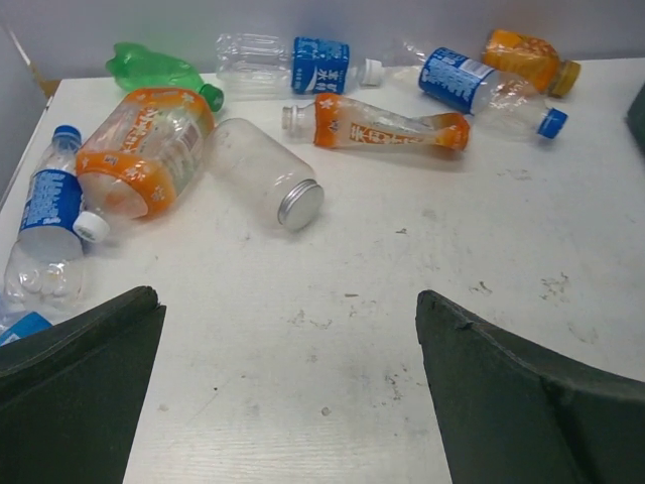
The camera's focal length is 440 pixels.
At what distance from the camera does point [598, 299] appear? Looks like 413 millimetres.
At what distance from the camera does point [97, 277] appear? Looks like 428 millimetres.
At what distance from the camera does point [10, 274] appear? Looks like 378 millimetres.
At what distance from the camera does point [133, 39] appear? Looks like 565 millimetres.
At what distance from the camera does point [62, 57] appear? Looks like 582 millimetres.
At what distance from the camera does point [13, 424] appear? Looks like 72 millimetres.
